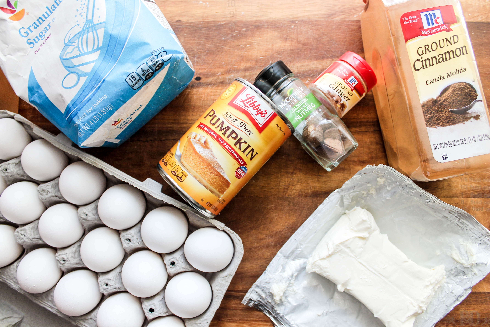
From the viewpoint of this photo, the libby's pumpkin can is 277 mm away.
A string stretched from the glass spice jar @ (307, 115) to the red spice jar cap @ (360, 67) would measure 67 mm.
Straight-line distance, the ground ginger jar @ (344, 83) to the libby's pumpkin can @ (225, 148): 131 mm.
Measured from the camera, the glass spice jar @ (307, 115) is 313 mm away.
